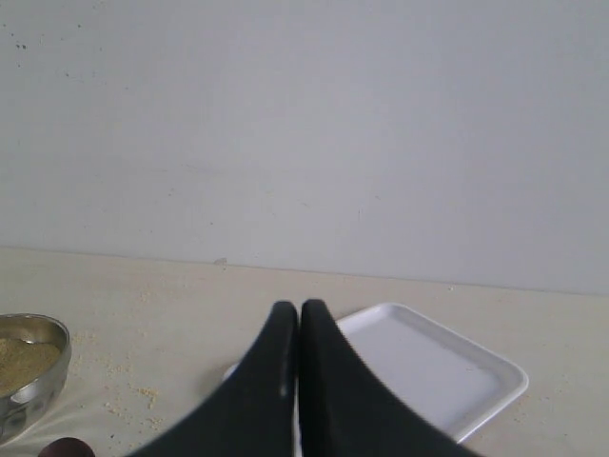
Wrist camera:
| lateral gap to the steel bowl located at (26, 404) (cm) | left: 21.2 |
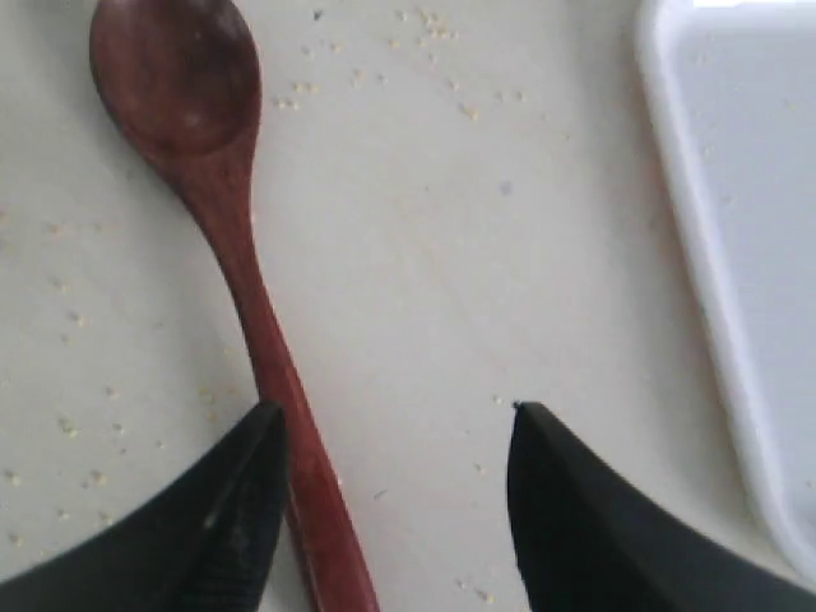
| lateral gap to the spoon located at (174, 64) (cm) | left: 5.8 |
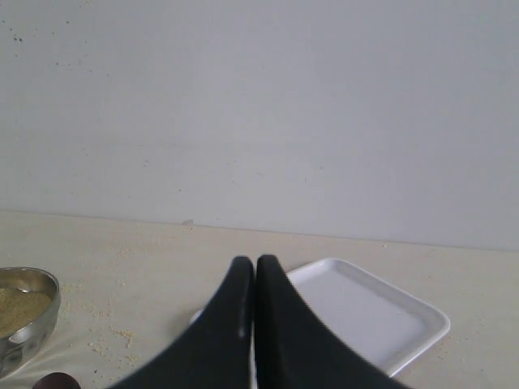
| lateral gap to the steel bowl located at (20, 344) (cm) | left: 21.3 |
